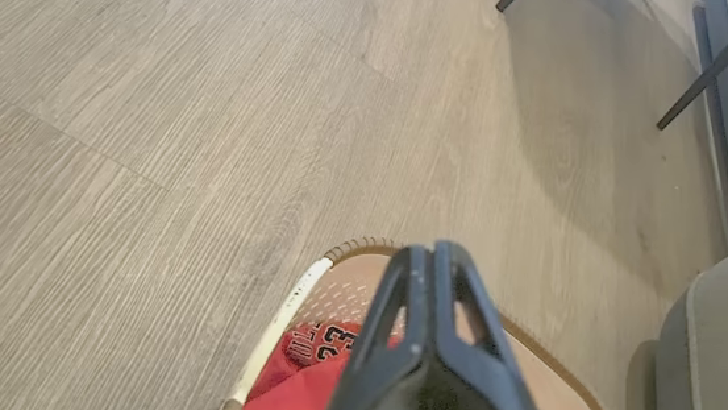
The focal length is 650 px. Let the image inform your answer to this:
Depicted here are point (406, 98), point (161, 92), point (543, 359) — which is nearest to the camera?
point (543, 359)

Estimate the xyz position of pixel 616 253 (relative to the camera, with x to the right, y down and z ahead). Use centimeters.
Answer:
(35.3, 6.8, 86.9)

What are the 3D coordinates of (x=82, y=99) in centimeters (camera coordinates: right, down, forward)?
(-24.8, -9.5, 59.9)

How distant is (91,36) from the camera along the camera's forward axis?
639 millimetres

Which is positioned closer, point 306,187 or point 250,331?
point 250,331

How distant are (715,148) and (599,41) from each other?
1.051 ft

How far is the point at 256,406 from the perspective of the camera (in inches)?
19.01

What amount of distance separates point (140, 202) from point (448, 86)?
0.45 meters

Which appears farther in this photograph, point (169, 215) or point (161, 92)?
point (161, 92)

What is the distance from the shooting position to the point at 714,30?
1427mm

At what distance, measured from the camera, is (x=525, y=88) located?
0.96m

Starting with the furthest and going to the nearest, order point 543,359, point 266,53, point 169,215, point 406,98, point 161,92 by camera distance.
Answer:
point 406,98 > point 266,53 > point 161,92 > point 169,215 > point 543,359

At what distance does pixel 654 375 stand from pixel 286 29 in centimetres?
62.3

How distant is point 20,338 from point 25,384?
0.03 metres

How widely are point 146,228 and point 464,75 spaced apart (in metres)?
0.51

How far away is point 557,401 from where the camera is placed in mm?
521

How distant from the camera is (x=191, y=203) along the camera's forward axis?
1.961 ft

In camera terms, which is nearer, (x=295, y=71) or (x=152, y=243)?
(x=152, y=243)

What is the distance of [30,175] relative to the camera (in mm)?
541

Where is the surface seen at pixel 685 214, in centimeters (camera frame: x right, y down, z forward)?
(53.1, 1.5, 101.2)

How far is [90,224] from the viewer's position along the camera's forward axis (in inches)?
21.30

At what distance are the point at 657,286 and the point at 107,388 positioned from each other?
2.348 feet

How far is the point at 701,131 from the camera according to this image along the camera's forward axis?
1.20 metres
